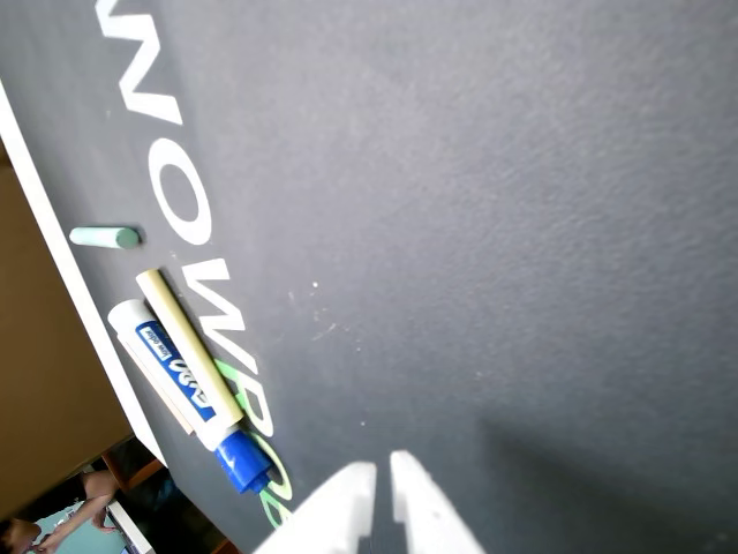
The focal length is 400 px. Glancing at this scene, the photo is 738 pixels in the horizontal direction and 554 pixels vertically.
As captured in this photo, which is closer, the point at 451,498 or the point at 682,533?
the point at 682,533

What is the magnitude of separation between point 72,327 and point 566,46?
1.761ft

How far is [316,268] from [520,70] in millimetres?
68

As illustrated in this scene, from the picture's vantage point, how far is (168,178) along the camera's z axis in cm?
14.6

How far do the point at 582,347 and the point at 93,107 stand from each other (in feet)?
0.643

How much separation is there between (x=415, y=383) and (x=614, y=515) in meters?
0.048

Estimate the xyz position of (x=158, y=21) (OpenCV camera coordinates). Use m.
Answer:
(-0.059, -0.074, 0.113)

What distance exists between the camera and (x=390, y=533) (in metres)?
0.143

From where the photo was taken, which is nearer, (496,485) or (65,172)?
(496,485)

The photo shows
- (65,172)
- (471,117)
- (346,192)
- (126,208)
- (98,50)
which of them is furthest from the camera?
(65,172)

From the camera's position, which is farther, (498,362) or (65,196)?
(65,196)

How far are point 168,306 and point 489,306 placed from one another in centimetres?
15.6

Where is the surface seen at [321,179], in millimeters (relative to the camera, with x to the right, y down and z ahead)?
(-11, -25, 96)

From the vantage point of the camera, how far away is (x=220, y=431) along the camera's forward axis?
186mm

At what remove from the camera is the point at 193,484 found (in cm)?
32.0

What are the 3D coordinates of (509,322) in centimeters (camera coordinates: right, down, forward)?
(2.8, 0.8, 7.8)

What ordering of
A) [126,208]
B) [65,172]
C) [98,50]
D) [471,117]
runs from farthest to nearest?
[65,172] > [126,208] > [98,50] > [471,117]

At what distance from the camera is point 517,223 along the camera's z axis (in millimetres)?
69

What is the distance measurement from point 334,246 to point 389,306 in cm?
2.1

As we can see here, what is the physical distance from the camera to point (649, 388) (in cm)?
6.6

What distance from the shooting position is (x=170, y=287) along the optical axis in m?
0.189

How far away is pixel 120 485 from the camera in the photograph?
1.375m

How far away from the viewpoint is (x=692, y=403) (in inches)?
2.46
